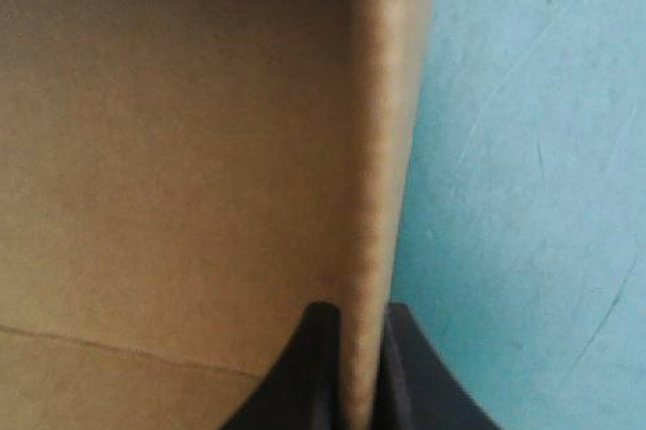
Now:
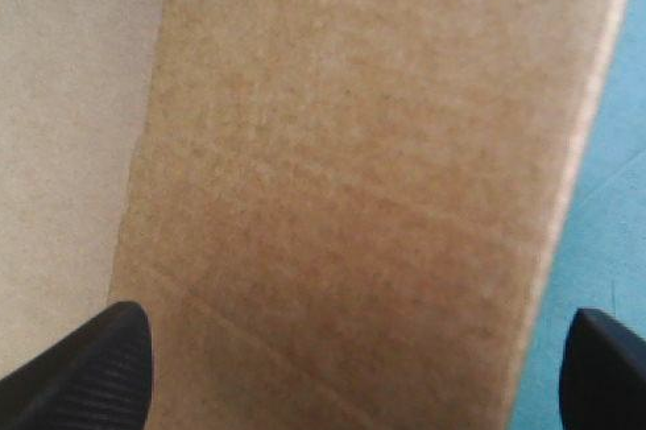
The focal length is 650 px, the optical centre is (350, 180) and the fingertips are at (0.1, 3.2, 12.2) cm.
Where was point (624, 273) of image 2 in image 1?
[546, 134]
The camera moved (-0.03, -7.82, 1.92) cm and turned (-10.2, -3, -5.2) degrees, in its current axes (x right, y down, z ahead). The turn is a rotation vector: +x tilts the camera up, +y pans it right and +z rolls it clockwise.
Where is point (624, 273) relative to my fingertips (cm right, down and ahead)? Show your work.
In image 1: (546, 134)
Lens distortion: small
With the camera's turn undone = (546, 134) rotated by (10.2, 3, 5.2) degrees = (599, 34)
Disparity in y = 34 - 273 = -239 px
Pixels from centre = 34 - 180 = -146 px
Depth = (focal length × move down - pixels from centre × move ahead) / disparity = (650 × (-7.82) - (-146) × 1.92) / (-239) = (-5083 - (-280.32)) / (-239) = -4802.68 / (-239) = 20.1 cm
Right of the camera = (x - centre x) × depth / focal length = (624 - 350) × 20.1 / 650 = 8.5 cm
Down from the camera = (y - centre y) × depth / focal length = (273 - 180) × 20.1 / 650 = 2.9 cm
From the fingertips = (right, down, depth) - fingertips = (8.5, 2.9, 20.1) - (0.1, 3.2, 12.2) = (8.4, -0.3, 7.9) cm
Would closing now pinch that exact spot? no
